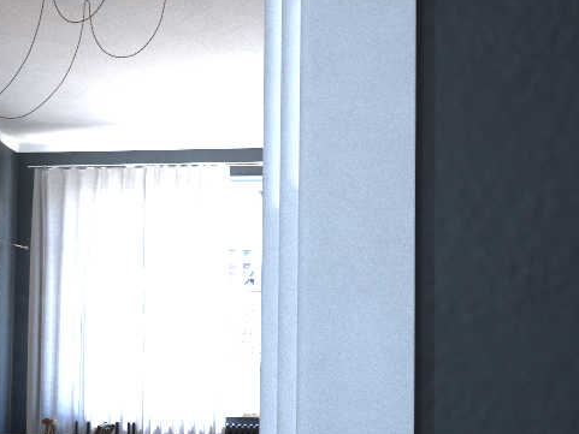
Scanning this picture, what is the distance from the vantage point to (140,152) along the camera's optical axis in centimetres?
871

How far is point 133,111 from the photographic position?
7726 millimetres

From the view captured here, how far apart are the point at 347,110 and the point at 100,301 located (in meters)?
7.82

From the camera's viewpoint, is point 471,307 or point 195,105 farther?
point 195,105

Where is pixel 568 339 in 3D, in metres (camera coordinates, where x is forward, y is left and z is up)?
(0.70, -0.18, -0.08)

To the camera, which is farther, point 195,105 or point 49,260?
point 49,260

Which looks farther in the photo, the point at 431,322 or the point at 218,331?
the point at 218,331

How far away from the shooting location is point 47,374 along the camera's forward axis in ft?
27.3

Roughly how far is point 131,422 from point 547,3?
7.79 m

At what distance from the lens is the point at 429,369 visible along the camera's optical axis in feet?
2.32

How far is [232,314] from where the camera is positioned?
340 inches

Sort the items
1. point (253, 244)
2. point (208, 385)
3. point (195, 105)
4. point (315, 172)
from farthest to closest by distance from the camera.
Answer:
point (253, 244), point (208, 385), point (195, 105), point (315, 172)

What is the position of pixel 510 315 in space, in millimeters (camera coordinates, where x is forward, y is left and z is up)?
(710, -145, -65)

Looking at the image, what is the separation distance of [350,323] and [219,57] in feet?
19.5

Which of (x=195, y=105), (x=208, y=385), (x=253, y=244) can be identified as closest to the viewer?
(x=195, y=105)

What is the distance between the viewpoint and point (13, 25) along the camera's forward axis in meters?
5.94

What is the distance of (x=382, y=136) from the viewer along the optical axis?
70cm

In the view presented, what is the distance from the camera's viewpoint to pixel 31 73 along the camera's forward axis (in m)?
6.82

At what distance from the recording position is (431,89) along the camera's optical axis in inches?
29.0

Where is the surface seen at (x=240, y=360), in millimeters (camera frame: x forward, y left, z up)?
(8585, 397, -1159)

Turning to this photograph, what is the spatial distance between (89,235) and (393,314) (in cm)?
793

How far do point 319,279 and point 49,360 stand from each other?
797cm

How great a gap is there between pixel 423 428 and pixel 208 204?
7710 mm
